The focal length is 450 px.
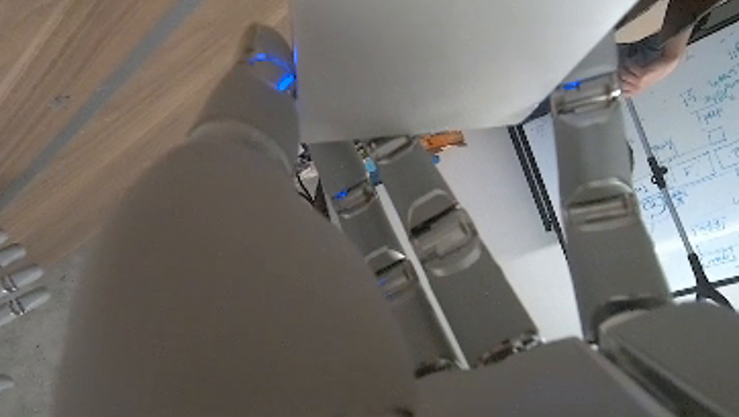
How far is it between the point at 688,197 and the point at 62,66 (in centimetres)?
196.3

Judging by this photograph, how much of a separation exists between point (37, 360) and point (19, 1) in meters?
0.787

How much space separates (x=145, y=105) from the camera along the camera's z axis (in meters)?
0.425

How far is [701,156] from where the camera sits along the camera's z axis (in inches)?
67.91

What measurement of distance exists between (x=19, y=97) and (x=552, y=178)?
6.045 feet

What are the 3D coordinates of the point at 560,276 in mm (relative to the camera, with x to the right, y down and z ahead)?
(851, 299, 2157)

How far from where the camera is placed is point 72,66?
12.36 inches

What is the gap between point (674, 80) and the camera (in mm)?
1725

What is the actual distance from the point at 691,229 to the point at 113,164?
1903 millimetres

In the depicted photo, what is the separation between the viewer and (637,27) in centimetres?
96.2

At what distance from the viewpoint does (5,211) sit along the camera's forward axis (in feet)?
1.600

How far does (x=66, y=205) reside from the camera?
573mm

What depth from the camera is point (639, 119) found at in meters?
1.763

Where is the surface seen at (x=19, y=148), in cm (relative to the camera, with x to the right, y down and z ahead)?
(-31.4, -5.0, 37.7)

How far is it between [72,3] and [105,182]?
1.177 ft

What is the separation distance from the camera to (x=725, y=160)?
1.699 metres

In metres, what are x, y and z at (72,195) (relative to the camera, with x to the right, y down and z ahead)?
(-0.388, -0.016, 0.550)

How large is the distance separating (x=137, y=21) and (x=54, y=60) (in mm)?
62
